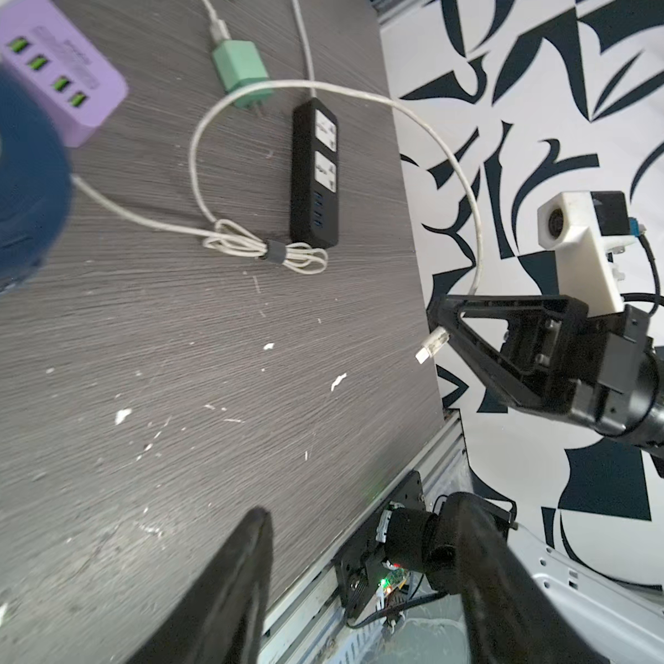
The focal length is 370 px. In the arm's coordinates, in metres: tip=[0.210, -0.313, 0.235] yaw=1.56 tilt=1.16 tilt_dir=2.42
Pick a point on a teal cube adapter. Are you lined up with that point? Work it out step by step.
Teal cube adapter: at (238, 61)
Where the gripper would land if lowered vertically: (40, 482)
Offset right in the image ≈ 0.067 m
Offset up in the image ≈ 0.335 m
Image right, in the arm's axes = (cos(yaw), sin(yaw)) = (cos(1.56), sin(1.56)) = (0.011, 1.000)
Image up, in the arm's axes = (-sin(yaw), cos(yaw)) = (-1.000, 0.011)
Move = offset right · image right + offset up · image up = 0.067 · (0.011, 1.000) + 0.335 · (-1.000, 0.011) = (-0.334, 0.071) m
Target = tip + move = (0.210, -0.313) + (-0.334, 0.071) = (-0.124, -0.242) m
Length of the move = √((-0.334)² + 0.071²) = 0.341 m
Lined up (within 0.02 m)? 0.341 ≥ 0.02, so no
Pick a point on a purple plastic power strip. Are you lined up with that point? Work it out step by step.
Purple plastic power strip: at (53, 61)
Where the gripper would land if lowered vertically: (40, 482)
Offset right in the image ≈ -0.050 m (measured in the arm's xy plane; from this camera angle, the point appears right of the landing spot)
Offset up in the image ≈ 0.216 m
Image right, in the arm's axes = (cos(yaw), sin(yaw)) = (cos(1.56), sin(1.56)) = (0.011, 1.000)
Image up, in the arm's axes = (-sin(yaw), cos(yaw)) = (-1.000, 0.011)
Move = offset right · image right + offset up · image up = -0.050 · (0.011, 1.000) + 0.216 · (-1.000, 0.011) = (-0.217, -0.048) m
Target = tip + move = (0.210, -0.313) + (-0.217, -0.048) = (-0.007, -0.361) m
Length of the move = √((-0.217)² + (-0.048)²) = 0.222 m
Lined up (within 0.02 m)? 0.222 ≥ 0.02, so no
